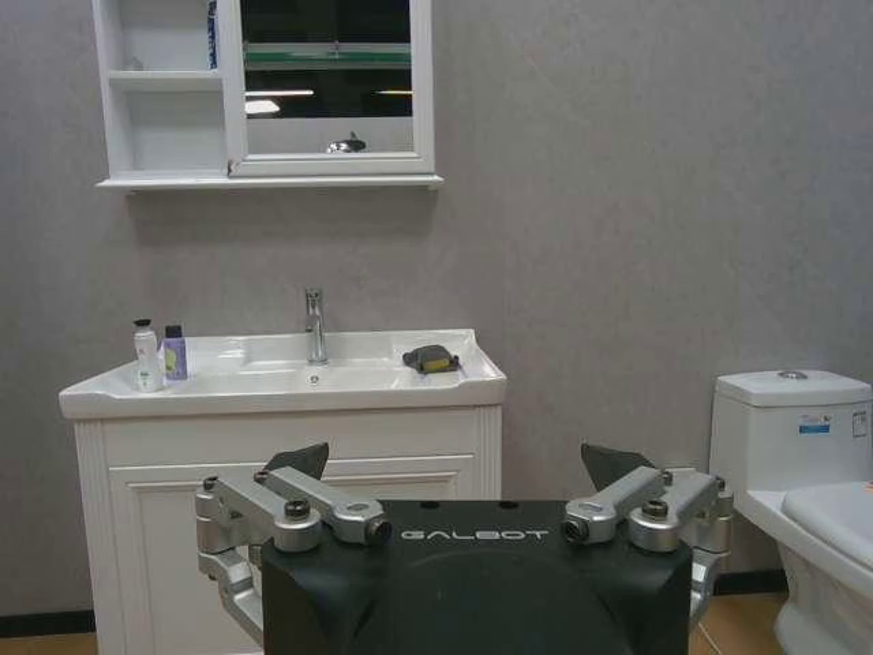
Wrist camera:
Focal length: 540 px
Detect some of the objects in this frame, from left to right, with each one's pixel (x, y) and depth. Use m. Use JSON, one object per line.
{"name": "white bottle", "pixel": [149, 374], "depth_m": 1.003}
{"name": "purple bottle", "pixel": [173, 344], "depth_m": 1.102}
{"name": "white mirror cabinet", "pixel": [197, 93], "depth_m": 1.204}
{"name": "chrome faucet", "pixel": [314, 296], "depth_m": 1.211}
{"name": "black and yellow object", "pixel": [433, 359], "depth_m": 1.134}
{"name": "white toilet", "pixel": [794, 448], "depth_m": 1.235}

